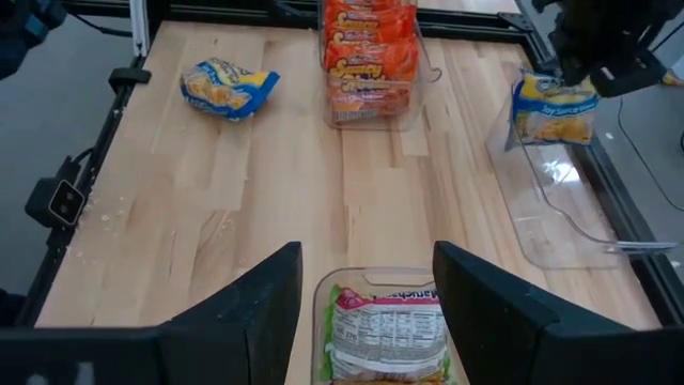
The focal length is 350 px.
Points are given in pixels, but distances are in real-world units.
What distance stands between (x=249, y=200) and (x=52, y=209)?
218mm

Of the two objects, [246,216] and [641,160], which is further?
[641,160]

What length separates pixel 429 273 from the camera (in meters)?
0.44

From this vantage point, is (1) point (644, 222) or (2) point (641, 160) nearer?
(1) point (644, 222)

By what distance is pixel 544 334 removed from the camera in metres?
0.06

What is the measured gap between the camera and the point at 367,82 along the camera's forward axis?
51.3 centimetres

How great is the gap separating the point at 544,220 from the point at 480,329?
1.637 feet

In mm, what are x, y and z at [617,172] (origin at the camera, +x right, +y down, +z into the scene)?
(440, -36, 544)

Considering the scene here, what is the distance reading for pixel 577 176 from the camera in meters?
0.55

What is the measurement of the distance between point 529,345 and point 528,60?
0.81 metres

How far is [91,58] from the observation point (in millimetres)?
612

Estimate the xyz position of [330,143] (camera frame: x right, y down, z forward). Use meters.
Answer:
(-0.014, -0.080, 0.538)

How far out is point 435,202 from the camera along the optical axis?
0.50 meters

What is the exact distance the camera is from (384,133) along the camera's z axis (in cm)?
56.2

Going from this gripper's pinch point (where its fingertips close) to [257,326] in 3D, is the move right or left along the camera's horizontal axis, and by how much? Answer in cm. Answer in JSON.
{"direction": "left", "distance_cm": 2.6}

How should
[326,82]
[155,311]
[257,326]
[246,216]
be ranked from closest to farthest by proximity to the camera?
[257,326] → [155,311] → [246,216] → [326,82]

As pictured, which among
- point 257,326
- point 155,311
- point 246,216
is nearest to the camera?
point 257,326

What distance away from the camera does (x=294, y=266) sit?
0.09 meters

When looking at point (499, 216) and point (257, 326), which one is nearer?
point (257, 326)

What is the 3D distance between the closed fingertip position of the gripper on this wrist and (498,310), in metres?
0.04

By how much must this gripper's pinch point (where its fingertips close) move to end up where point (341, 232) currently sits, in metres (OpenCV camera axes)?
(-0.009, 0.031, 0.349)

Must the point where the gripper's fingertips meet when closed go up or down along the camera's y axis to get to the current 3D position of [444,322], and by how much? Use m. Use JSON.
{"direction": "down", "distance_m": 0.103}

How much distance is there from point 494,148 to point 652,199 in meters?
0.24

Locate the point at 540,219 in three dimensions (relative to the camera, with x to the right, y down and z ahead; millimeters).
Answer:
(292, 36, 502)

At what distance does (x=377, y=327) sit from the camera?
32.3 cm

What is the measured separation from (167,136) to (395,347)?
0.43m

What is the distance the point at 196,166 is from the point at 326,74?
230 mm
